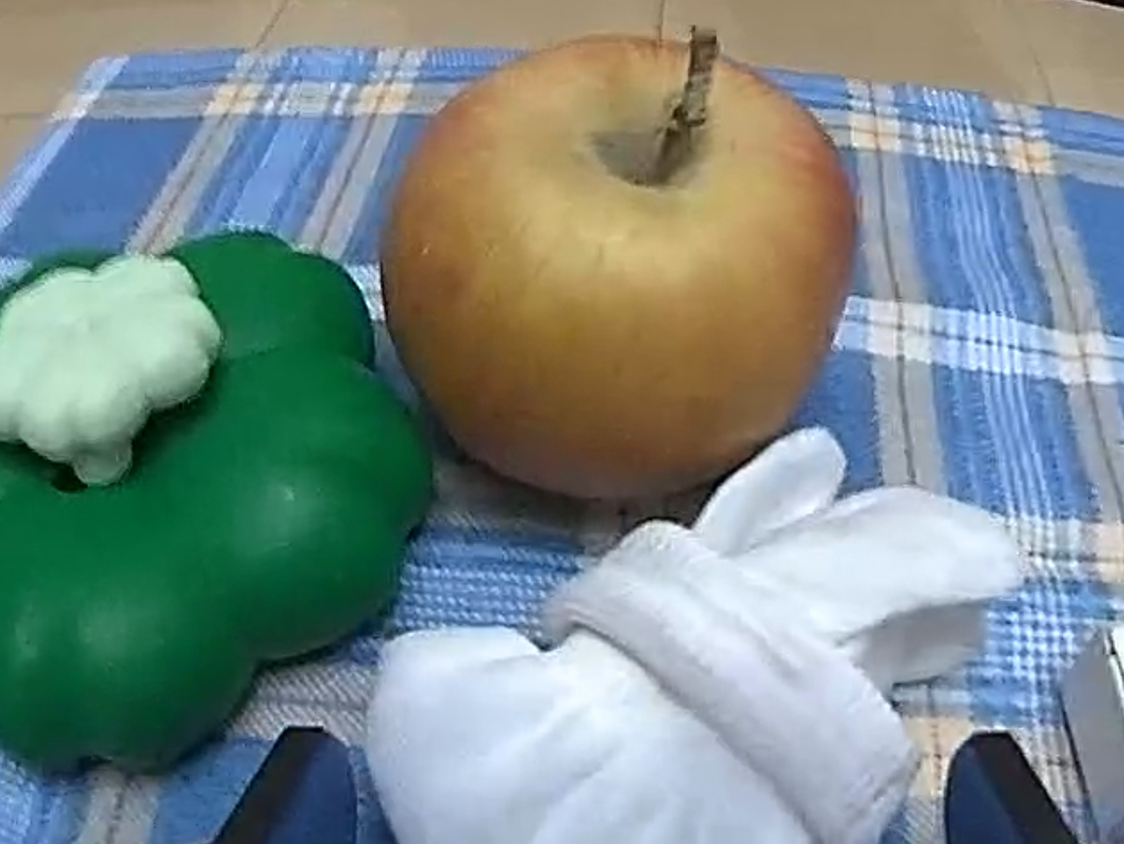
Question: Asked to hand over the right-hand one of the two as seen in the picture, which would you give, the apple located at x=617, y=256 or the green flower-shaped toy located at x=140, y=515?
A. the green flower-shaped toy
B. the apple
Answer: B

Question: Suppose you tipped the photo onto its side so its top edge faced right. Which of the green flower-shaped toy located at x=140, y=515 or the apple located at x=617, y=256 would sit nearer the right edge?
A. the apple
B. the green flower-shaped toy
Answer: A

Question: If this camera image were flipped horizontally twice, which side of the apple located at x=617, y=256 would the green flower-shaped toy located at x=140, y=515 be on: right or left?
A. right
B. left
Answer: B

